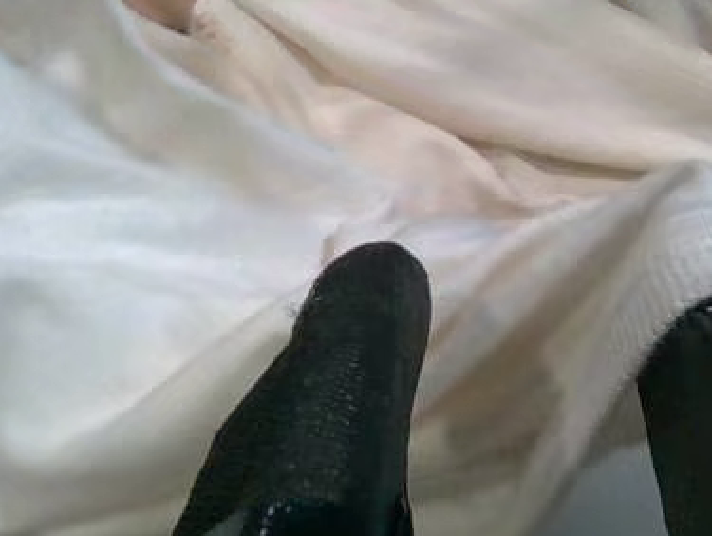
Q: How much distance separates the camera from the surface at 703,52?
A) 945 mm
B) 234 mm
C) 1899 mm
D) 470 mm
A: B
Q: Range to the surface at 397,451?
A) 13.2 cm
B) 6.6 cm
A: B
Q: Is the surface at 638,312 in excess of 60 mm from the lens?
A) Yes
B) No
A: A
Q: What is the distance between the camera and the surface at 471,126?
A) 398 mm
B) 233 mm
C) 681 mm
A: B
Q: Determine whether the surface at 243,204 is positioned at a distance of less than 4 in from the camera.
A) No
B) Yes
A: A
